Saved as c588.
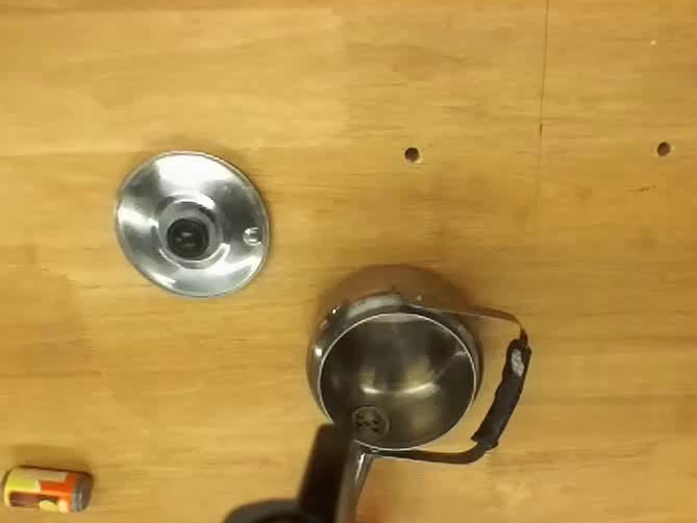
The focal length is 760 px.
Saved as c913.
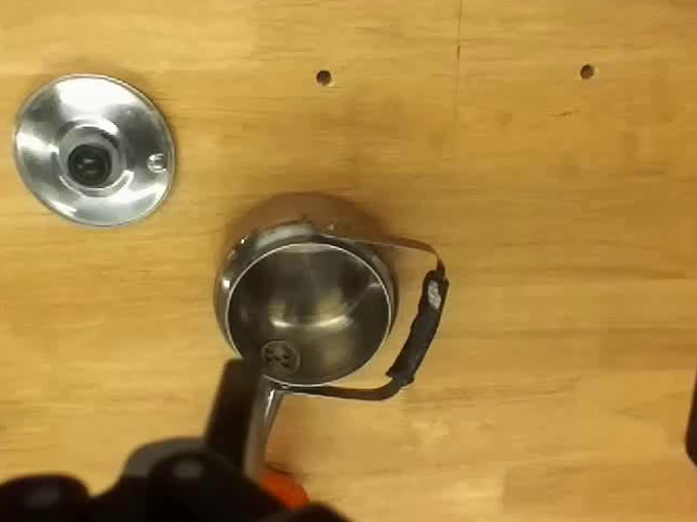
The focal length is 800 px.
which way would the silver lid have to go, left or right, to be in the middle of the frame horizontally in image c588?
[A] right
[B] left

[A] right

